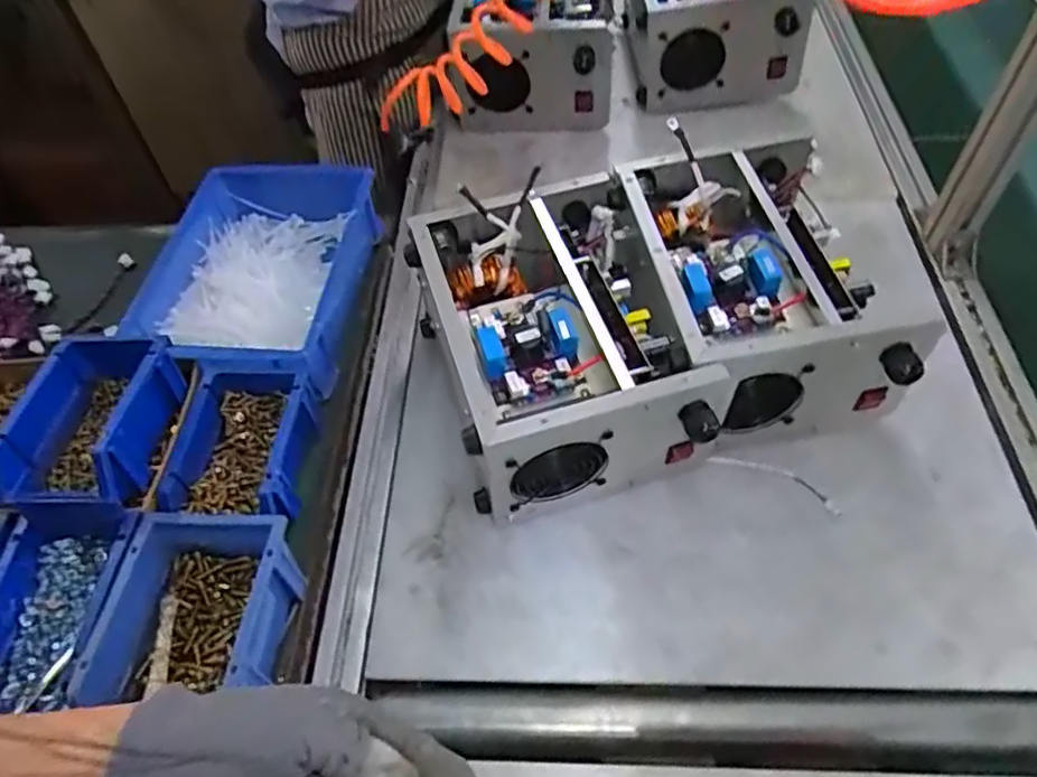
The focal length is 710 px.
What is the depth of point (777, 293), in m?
0.64
